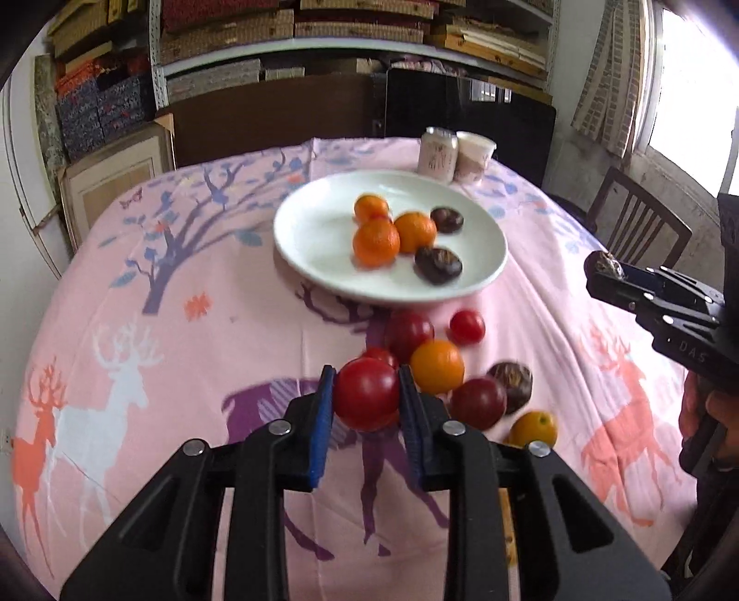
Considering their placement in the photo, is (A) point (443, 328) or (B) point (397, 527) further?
(A) point (443, 328)

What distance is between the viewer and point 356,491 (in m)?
0.151

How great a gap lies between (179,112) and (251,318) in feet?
3.623

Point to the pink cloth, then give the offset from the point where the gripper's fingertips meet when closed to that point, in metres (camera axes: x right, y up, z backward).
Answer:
(138, 287), offset (-0.261, 0.055, -0.119)

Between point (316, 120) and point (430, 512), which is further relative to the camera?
point (316, 120)

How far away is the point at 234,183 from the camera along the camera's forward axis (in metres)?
0.420

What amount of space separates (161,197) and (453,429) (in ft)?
1.823

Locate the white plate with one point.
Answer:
[314, 230]

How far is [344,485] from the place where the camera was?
154 mm

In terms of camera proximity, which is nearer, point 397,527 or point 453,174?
point 397,527

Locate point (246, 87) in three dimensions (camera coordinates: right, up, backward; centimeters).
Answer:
(-45.2, 82.8, -77.7)

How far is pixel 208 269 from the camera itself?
0.894ft

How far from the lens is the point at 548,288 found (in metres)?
0.281

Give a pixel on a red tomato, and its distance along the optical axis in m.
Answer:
(366,400), 0.109 m

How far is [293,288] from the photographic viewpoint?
26.0 centimetres

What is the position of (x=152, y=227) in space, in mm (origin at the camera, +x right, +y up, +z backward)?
(-323, 117, -331)

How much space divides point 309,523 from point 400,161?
55.8cm

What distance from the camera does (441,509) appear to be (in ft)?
0.467

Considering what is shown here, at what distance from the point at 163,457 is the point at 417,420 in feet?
0.623

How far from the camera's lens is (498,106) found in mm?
962
